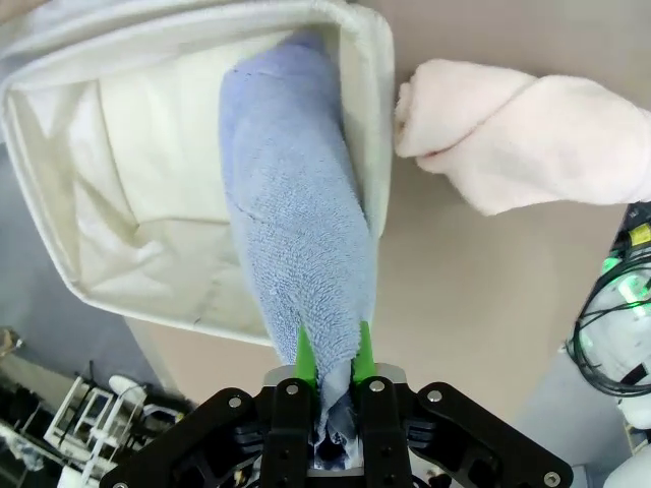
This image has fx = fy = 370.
(1) depth of the light blue towel located at x=294, y=233
Solution: Somewhere near 14.9 centimetres.
(2) I'm checking: the pink roll located at x=529, y=138 further than 30 centimetres from the camera?
Solution: no
(3) please estimate depth for point x=487, y=325
Solution: Maybe 40.7 centimetres.
(4) how much deeper in the frame is point x=283, y=263 than point x=372, y=405
Solution: Looks like 4.7 centimetres.
(5) Is point x=32, y=441 more than 700 centimetres from where the picture was taken?
Solution: no
(6) Between point x=372, y=405 and the light blue towel located at x=294, y=233, how far is it?
Solution: Around 7.6 centimetres, point to point.
(7) Who is nearer to the camera, point x=363, y=273 or point x=508, y=202?
Solution: Point x=363, y=273 is nearer the lens.
(8) Depth to point x=573, y=23, please.
Solution: 20.7 centimetres or so.
